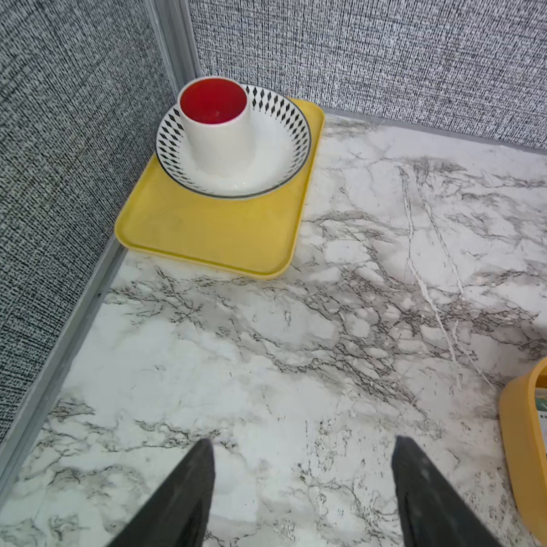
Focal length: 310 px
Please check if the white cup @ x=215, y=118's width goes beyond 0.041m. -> Yes.
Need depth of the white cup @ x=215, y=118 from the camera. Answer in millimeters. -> 371mm.
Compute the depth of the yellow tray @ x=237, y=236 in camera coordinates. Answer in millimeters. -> 380mm.
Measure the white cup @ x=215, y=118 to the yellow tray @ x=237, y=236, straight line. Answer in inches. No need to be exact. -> 5in.
